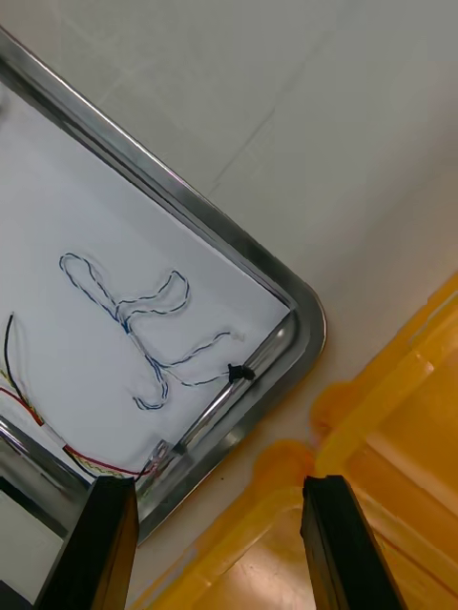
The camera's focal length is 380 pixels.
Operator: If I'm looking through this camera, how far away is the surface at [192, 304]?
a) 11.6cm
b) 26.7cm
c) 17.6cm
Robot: b
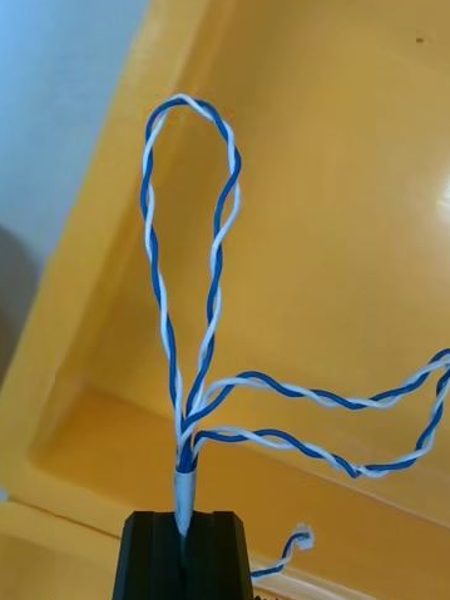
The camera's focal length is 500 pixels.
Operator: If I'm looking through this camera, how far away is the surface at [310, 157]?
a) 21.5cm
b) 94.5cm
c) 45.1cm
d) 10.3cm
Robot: a
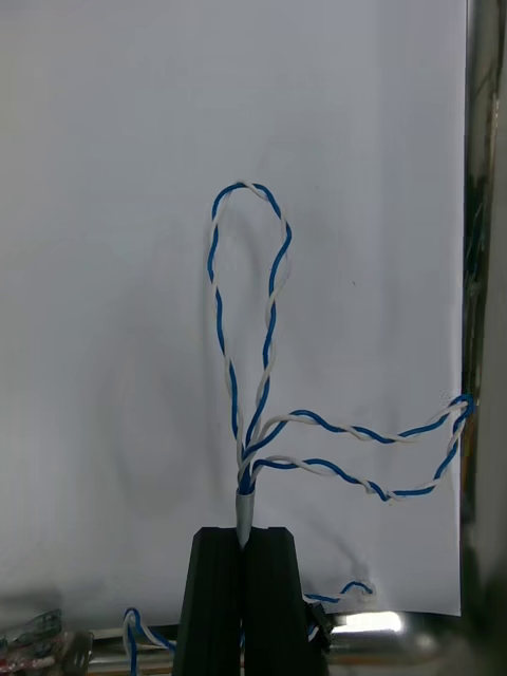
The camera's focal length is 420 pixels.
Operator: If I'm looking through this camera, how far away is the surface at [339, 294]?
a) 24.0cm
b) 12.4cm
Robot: b
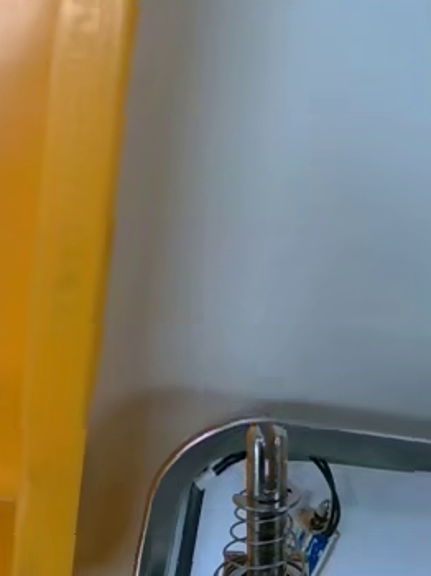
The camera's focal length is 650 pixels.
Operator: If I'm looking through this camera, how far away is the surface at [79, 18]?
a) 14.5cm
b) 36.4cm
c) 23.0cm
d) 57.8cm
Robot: a
